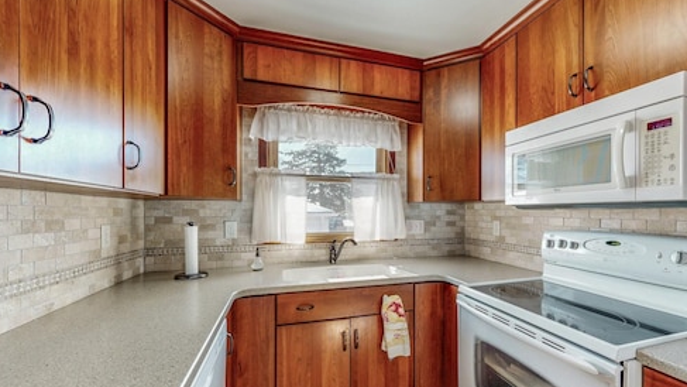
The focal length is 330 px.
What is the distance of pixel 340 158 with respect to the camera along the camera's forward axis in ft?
8.30

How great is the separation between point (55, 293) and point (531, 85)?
2.31m

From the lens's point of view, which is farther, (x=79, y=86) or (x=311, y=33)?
(x=311, y=33)

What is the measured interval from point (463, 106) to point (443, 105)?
0.45 ft

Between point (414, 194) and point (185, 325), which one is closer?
point (185, 325)

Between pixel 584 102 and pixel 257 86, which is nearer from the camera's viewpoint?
pixel 584 102

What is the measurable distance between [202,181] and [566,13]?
1974 millimetres

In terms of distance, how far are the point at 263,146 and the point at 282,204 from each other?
431 millimetres

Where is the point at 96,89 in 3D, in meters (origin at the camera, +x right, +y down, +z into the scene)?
(-0.74, -0.31, 1.10)

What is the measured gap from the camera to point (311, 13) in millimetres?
1870

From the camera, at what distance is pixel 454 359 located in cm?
184

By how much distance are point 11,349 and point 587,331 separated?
5.64ft

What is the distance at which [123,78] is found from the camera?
1282 millimetres

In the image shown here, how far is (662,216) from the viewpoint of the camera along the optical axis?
131 cm

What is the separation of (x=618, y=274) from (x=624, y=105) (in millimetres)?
718

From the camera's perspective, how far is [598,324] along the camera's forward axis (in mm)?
1086

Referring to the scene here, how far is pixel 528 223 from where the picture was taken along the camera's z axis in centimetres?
206

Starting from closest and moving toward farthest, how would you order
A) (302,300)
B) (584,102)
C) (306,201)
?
1. (584,102)
2. (302,300)
3. (306,201)

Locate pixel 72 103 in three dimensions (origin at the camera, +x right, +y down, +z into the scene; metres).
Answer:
(-0.72, -0.24, 0.98)

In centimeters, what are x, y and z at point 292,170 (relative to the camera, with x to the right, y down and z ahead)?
(-34, -16, 242)

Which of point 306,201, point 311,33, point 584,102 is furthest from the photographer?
point 306,201

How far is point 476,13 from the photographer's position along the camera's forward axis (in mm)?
1808

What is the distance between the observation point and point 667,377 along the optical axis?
0.80 m
